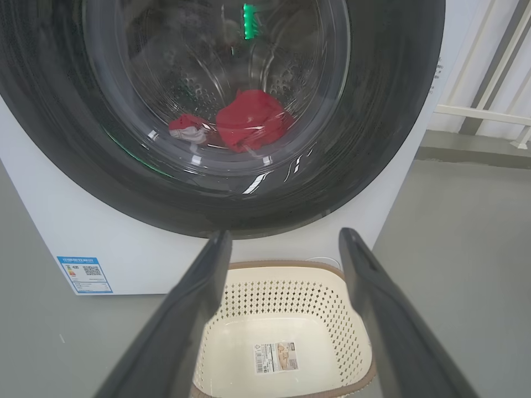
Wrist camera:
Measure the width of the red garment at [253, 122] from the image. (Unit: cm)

11.2 cm

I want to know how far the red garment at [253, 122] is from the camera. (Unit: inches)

17.7 in

